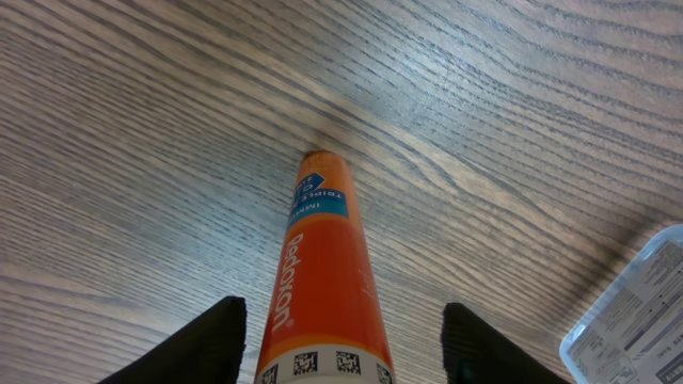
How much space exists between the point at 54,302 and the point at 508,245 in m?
0.26

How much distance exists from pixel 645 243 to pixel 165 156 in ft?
0.88

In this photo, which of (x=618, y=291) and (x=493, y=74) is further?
(x=618, y=291)

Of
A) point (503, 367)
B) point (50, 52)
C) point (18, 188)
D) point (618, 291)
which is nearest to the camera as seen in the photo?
point (503, 367)

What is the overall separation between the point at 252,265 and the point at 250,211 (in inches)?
1.29

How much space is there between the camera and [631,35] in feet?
0.51

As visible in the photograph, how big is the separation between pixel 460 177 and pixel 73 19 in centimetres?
18.8

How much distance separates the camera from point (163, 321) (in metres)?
0.20

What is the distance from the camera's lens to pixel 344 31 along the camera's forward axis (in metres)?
0.15

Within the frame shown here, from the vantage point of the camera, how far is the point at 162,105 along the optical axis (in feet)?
0.52

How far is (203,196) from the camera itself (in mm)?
175

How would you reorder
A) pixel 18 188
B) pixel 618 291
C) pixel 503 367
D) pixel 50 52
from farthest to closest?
pixel 618 291
pixel 18 188
pixel 50 52
pixel 503 367

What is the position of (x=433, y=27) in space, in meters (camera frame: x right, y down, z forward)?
(0.040, -0.073, 0.151)

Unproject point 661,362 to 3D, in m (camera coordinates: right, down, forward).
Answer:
(0.153, 0.081, 0.166)

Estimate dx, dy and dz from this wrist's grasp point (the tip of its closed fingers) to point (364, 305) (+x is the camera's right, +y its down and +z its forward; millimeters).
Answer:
(6, -7, -13)

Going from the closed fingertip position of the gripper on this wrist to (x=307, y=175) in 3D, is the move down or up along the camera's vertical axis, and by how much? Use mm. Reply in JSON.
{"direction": "up", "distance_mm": 41}

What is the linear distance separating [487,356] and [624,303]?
7.36 inches

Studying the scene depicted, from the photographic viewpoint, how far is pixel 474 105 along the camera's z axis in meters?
0.16

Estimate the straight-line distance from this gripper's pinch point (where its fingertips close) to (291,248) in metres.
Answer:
0.02

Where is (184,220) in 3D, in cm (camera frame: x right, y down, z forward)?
(-8.3, 1.4, 18.0)

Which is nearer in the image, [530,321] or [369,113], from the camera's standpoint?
[369,113]

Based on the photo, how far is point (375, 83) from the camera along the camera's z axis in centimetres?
15.8

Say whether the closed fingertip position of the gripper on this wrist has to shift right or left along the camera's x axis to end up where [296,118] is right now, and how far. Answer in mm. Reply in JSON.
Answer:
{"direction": "left", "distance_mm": 21}

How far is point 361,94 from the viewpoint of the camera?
0.16 m

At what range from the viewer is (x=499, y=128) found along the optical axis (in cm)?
16.9

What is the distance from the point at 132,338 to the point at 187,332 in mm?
177
